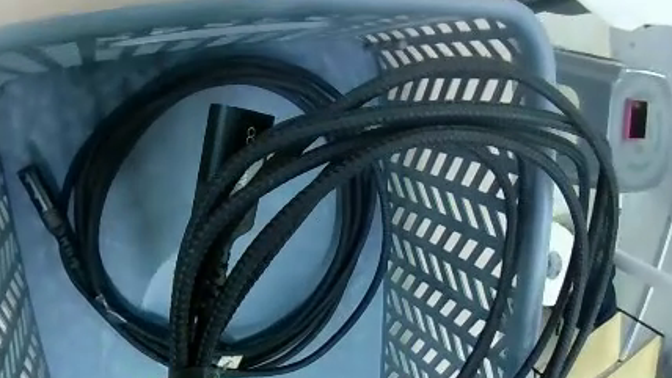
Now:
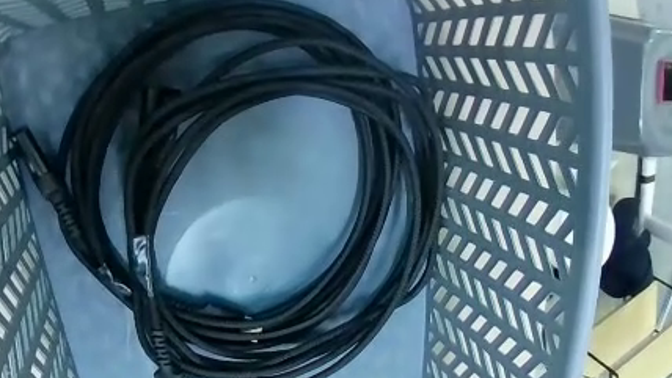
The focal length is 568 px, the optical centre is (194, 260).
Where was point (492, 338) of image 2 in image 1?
[442, 369]
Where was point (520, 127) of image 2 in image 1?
[471, 180]
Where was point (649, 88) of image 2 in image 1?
[616, 126]
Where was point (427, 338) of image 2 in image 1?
[383, 368]
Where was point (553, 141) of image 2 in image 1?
[501, 195]
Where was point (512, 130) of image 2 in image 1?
[464, 183]
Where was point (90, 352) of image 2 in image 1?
[68, 374]
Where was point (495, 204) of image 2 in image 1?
[446, 248]
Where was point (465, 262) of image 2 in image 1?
[418, 299]
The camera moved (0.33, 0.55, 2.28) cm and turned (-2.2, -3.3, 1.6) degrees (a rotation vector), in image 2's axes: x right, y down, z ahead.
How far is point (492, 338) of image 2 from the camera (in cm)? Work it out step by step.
Match in image 1: (442, 369)
Lens distortion: too large to triangulate
Depth by eye ≈ 24.8 cm
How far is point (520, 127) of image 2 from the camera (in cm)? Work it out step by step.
Match in image 1: (471, 180)
Lens distortion: too large to triangulate
Depth by eye ≈ 19.4 cm
